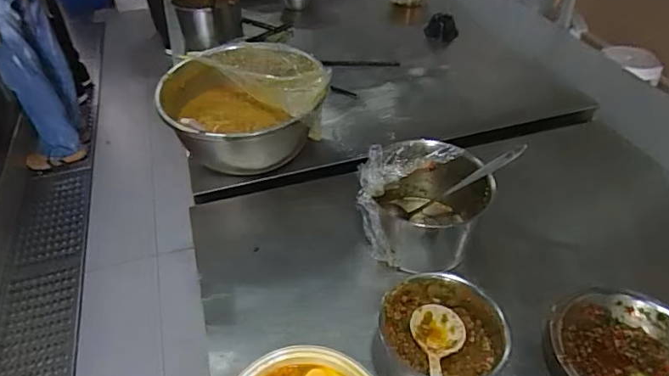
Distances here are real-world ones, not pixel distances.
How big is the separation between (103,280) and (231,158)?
1.370m

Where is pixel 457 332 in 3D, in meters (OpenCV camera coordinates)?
(0.144, 0.171, 0.588)

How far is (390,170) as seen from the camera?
2.333 ft

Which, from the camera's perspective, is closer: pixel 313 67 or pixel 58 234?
pixel 313 67

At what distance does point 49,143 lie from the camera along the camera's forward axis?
7.180ft

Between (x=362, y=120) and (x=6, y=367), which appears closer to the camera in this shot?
(x=362, y=120)

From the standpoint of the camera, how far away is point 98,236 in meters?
2.057

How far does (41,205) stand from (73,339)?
765mm

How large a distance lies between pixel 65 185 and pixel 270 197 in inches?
69.47

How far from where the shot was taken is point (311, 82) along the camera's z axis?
834 millimetres

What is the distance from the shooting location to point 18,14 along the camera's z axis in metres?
1.835

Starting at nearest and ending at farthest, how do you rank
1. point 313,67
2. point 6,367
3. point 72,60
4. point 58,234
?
point 313,67
point 6,367
point 58,234
point 72,60

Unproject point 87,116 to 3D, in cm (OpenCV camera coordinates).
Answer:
(-135.9, -39.3, 254.5)

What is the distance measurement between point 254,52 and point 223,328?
54.9cm

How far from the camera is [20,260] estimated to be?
1.870 metres

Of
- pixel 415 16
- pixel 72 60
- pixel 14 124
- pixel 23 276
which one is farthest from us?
pixel 72 60

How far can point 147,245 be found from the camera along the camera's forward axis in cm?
196.5

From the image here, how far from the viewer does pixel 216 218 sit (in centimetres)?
77.4

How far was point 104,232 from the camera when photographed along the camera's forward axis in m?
2.044

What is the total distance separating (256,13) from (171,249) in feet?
3.369

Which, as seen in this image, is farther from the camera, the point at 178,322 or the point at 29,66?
the point at 29,66

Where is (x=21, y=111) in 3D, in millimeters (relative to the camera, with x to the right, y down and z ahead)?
(-1468, -359, 2143)

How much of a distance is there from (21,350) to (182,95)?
129.6 centimetres
